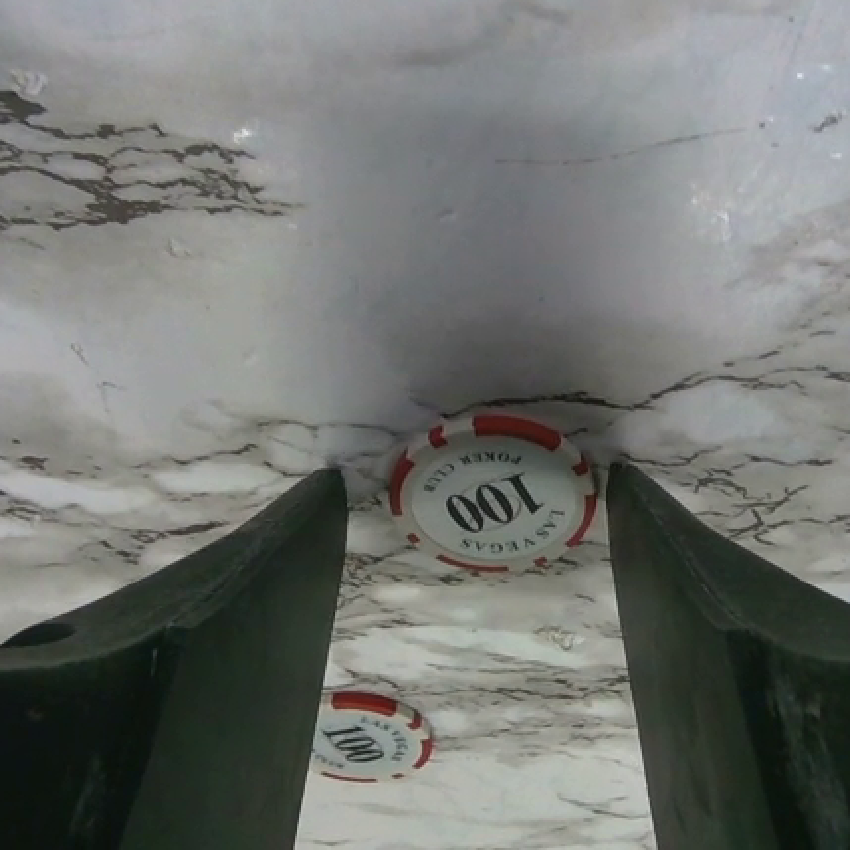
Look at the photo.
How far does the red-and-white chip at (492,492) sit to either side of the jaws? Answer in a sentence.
The arm's lateral step to align the jaws with the red-and-white chip at (492,492) is 3 millimeters to the right.

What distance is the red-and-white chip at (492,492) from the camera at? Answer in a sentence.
From the lens, the red-and-white chip at (492,492) is about 151 millimeters away.

